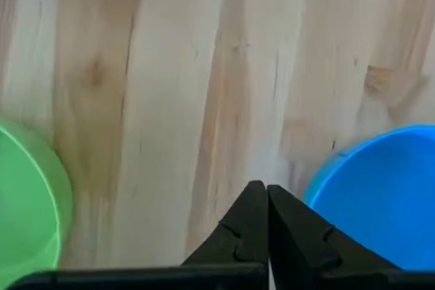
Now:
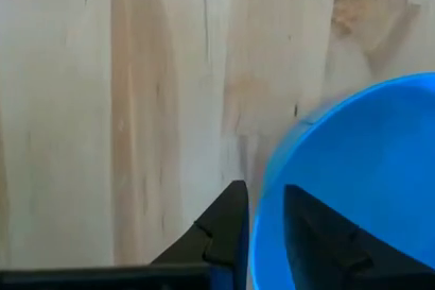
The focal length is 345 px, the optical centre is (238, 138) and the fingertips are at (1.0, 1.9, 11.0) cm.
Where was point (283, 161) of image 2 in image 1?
[322, 183]
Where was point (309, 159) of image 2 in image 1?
[340, 183]
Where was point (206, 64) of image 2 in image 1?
[272, 107]
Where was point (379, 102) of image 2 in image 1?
[394, 144]
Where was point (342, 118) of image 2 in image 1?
[367, 153]
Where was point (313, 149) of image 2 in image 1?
[344, 175]
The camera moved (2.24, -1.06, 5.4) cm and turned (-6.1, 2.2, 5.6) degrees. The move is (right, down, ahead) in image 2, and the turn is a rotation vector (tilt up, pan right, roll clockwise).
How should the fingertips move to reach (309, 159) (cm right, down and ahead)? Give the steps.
Match in image 1: (340, 183)
Lens distortion: small
Corrected for the turn = (340, 183) rotated by (6.1, -2.2, -5.6) degrees = (327, 136)
Parallax in y = 136 - 159 = -23 px
Pixels from centre = 136 - 138 = -2 px
Depth = (focal length · move down - pixels from centre · move ahead) / parallax = (345 · (-1.06) - (-2) · 5.4) / (-23) = (-365.7 - (-10.8)) / (-23) = -354.9 / (-23) = 15.4 cm
Right of the camera = (x - centre x) · depth / focal length = (309 - 238) · 15.4 / 345 = 3.2 cm
Down from the camera = (y - centre y) · depth / focal length = (159 - 138) · 15.4 / 345 = 0.9 cm
Offset = (right, down, depth) - fingertips = (3.2, 0.9, 15.4) - (1.0, 1.9, 11.0) = (2.2, -1.0, 4.4) cm
Would the fingertips close on that exact spot? no
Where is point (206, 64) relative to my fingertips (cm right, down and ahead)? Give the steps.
Match in image 1: (272, 107)
Lens distortion: small
Corrected for the turn = (272, 107) rotated by (6.1, -2.2, -5.6) degrees = (254, 67)
Parallax in x = 254 - 206 = 48 px
Pixels from centre = 254 - 238 = 16 px
Depth = (focal length · move right - pixels from centre · move ahead) / parallax = (345 · 2.24 - 16 · 5.4) / 48 = (772.8 - 86.4) / 48 = 686.4 / 48 = 14.3 cm
Right of the camera = (x - centre x) · depth / focal length = (206 - 238) · 14.3 / 345 = -1.3 cm
Down from the camera = (y - centre y) · depth / focal length = (64 - 138) · 14.3 / 345 = -3.1 cm
Offset = (right, down, depth) - fingertips = (-1.3, -3.1, 14.3) - (1.0, 1.9, 11.0) = (-2.3, -5.0, 3.3) cm
Would the fingertips close on that exact spot? no
